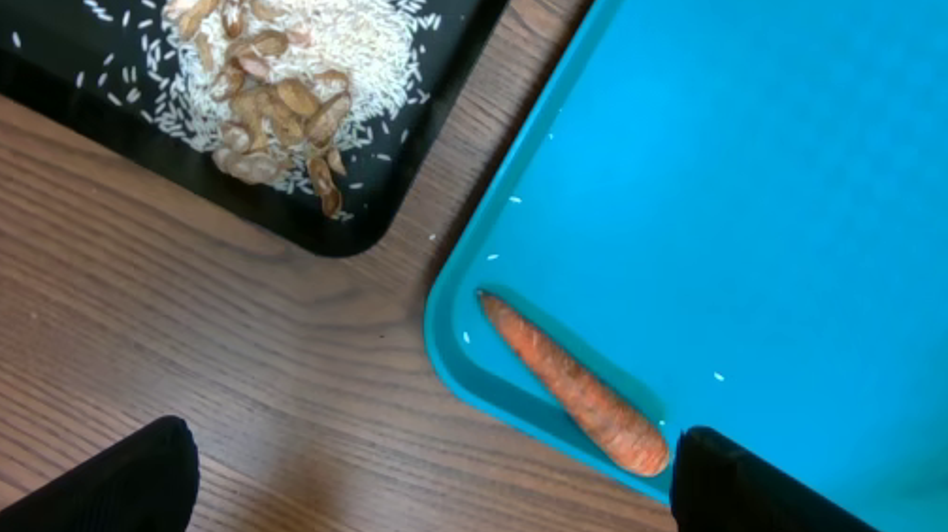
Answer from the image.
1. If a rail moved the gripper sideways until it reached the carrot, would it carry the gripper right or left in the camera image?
right
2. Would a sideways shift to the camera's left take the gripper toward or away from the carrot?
away from
